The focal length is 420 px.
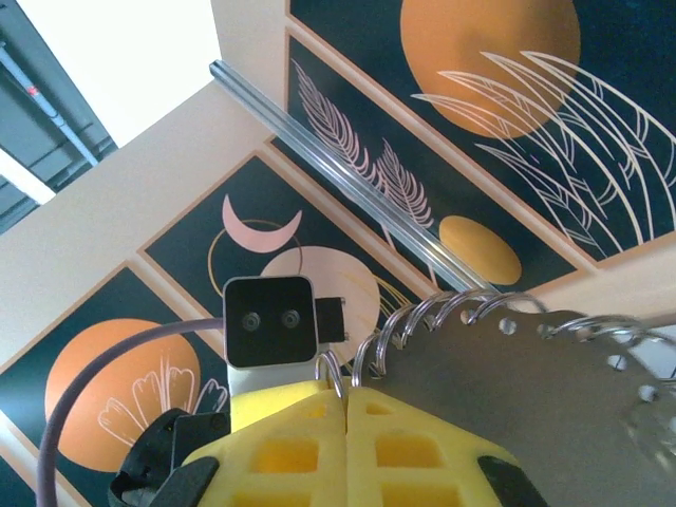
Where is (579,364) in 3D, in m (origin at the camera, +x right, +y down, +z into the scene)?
(0.086, 0.038, 0.148)

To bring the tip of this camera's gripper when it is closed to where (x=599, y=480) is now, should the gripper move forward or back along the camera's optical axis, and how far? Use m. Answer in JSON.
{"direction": "forward", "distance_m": 0.042}

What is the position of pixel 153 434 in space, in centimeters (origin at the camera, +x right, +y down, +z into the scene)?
(-10.0, 9.6, 22.4)

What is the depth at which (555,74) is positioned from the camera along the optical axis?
0.45 m

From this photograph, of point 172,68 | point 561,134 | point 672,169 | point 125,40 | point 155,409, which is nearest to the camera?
point 672,169

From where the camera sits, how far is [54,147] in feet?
9.70

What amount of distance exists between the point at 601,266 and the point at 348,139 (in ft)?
1.61

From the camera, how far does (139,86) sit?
1480 mm

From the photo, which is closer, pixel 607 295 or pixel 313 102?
pixel 607 295

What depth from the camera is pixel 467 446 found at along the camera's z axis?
0.07m

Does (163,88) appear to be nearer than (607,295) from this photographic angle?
No

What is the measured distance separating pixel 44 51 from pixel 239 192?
7.294 ft

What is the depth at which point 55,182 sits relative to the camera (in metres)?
2.83

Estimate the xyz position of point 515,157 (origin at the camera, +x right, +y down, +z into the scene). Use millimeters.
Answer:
(243, -136, 567)

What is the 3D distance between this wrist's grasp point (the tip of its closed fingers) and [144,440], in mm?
180

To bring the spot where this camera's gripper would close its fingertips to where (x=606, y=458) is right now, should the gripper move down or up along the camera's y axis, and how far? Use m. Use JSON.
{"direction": "down", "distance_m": 0.033}

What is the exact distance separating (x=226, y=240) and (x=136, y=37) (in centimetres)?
78.5

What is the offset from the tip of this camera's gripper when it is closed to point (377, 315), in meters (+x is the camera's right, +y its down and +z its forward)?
(0.078, 0.081, 0.747)

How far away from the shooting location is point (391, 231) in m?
0.89

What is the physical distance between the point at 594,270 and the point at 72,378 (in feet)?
2.89

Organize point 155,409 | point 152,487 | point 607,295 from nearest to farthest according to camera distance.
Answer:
point 152,487 → point 607,295 → point 155,409

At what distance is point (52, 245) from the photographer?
30.92 inches

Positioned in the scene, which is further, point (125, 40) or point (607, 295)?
point (125, 40)

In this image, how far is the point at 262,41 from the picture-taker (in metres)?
0.78

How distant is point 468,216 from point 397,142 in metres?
0.18

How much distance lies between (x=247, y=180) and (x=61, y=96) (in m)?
2.44

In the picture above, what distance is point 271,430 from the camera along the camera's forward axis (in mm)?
72
